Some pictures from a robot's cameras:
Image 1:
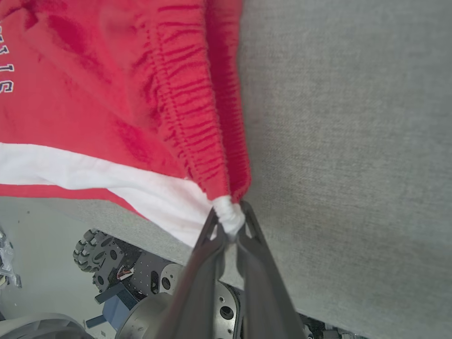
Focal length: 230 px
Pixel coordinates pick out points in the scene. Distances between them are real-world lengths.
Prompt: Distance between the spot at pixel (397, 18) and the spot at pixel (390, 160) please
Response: about 4.9 centimetres

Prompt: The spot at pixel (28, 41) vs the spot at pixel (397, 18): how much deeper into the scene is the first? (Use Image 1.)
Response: about 6.6 centimetres

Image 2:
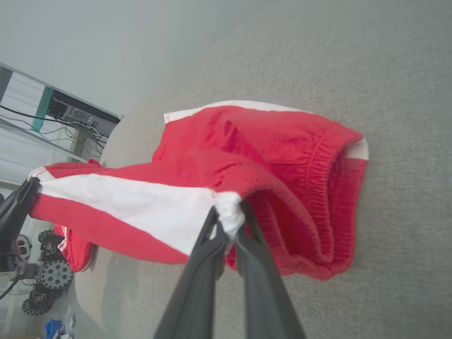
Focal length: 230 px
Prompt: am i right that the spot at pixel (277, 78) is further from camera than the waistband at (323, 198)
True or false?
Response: true

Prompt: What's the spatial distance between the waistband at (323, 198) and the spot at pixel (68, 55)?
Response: about 86.7 centimetres

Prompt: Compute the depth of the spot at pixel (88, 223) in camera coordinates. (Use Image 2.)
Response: about 21.2 centimetres

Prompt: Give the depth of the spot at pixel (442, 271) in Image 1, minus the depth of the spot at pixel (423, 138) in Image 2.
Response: -6.1 centimetres

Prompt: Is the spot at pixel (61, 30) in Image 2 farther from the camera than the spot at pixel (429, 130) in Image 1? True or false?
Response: true

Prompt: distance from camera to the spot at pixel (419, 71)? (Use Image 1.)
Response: about 7.8 centimetres

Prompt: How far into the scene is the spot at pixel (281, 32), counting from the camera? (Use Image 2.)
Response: about 29.7 centimetres

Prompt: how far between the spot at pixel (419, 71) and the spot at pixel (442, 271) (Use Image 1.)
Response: about 7.4 centimetres

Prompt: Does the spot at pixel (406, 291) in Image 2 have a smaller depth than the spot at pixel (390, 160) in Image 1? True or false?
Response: false

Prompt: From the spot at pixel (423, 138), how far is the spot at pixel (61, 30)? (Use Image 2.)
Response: about 84.2 centimetres

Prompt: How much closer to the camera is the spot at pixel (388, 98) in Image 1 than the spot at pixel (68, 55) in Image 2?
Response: 63.2 centimetres

